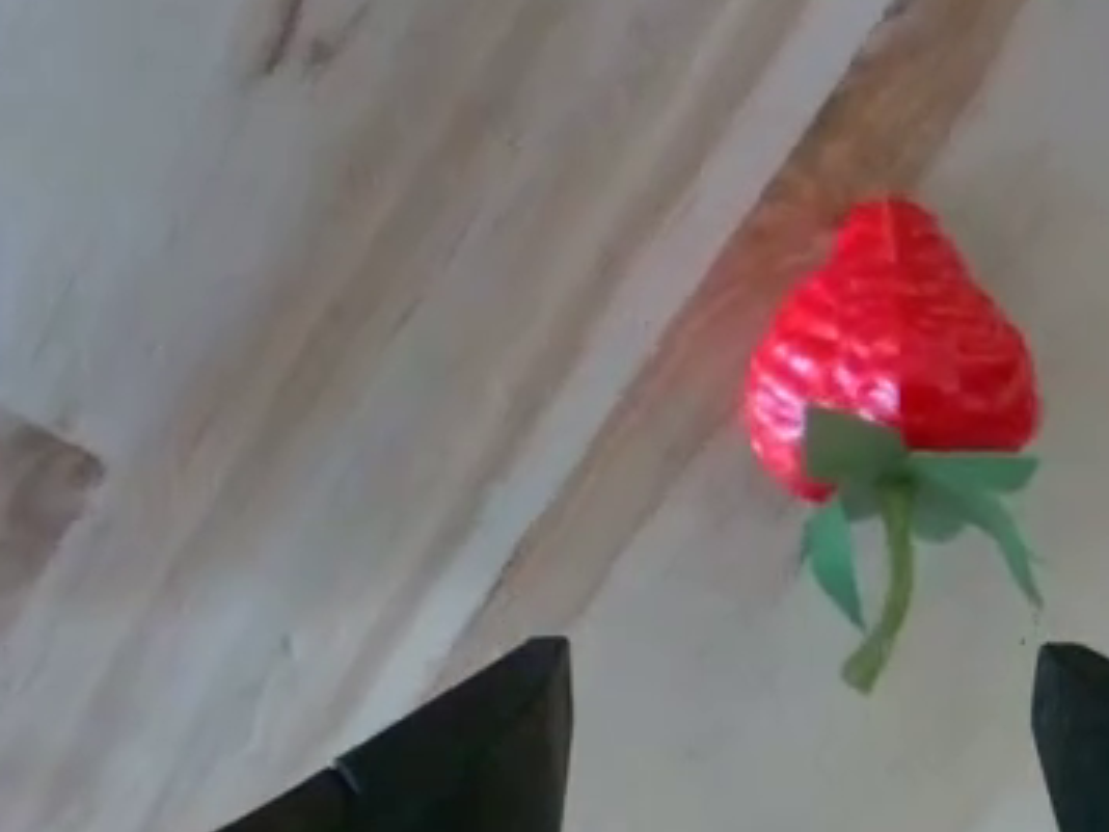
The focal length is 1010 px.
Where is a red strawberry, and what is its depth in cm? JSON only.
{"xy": [892, 400], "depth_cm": 9.9}
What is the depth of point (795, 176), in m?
0.12
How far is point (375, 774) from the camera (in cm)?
7.2
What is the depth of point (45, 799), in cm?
11.8
